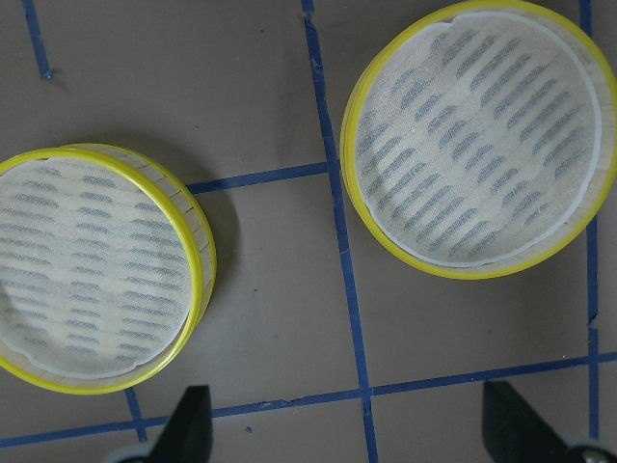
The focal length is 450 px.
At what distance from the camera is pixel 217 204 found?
1.399 feet

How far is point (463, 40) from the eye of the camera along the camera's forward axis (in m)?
0.366

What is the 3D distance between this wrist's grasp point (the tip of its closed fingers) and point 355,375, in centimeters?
32.0

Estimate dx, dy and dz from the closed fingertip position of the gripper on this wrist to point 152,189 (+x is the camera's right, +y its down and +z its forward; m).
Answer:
(-0.139, -0.092, 0.203)

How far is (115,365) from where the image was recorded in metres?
0.420

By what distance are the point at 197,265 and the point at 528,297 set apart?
12.66 inches

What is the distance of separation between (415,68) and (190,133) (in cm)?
20.6

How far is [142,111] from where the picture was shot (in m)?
0.408

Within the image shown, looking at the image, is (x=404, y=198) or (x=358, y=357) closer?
(x=404, y=198)

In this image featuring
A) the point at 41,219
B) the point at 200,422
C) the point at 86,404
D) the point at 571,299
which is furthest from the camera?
the point at 86,404

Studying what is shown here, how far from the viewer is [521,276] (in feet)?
1.447

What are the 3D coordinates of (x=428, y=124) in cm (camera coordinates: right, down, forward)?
(10.1, -9.1, 38.4)

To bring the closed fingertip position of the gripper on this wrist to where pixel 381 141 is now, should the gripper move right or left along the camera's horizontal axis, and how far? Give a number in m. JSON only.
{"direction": "right", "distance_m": 0.049}

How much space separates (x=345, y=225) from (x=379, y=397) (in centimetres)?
18.8

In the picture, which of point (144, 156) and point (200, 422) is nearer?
point (200, 422)

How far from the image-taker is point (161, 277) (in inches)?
16.08

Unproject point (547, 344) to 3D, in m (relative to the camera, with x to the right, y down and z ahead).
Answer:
(0.241, 0.115, 0.456)

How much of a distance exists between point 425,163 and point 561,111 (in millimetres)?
120

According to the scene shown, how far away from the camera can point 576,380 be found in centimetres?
46.4

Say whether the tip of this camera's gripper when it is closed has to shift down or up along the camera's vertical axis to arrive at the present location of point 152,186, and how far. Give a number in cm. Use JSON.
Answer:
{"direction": "up", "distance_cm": 9.4}

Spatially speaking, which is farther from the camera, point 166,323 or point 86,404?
point 86,404

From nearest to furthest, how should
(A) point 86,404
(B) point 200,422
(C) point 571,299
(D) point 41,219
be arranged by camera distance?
(B) point 200,422 → (D) point 41,219 → (C) point 571,299 → (A) point 86,404

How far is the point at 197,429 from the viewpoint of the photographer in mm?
128

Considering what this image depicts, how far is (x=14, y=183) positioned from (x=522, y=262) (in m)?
0.445

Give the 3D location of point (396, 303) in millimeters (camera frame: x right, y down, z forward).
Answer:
(86, 72, 448)

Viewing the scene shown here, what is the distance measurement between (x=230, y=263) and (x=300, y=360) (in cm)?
12.3

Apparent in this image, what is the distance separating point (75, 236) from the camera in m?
0.402
